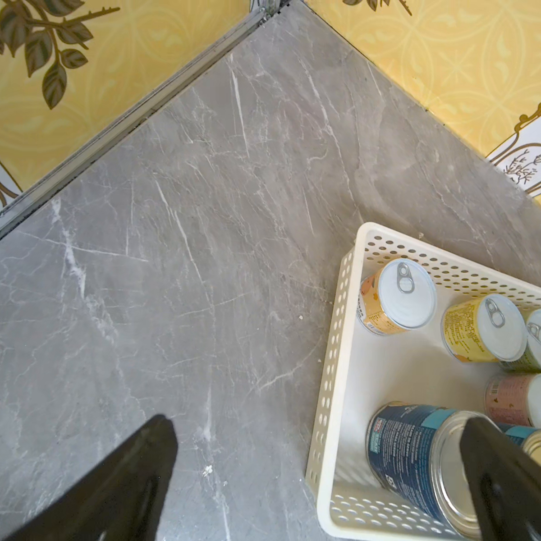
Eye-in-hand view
How far forward, along the gripper's axis, is the pink-labelled can at (525, 399) from the tips of the jaws, in cm? -> 18.2 centimeters
If I wanted my jaws lined up with the pink-labelled can at (525, 399), how far would I slide sideways, in cm? -> 24.6 centimeters right
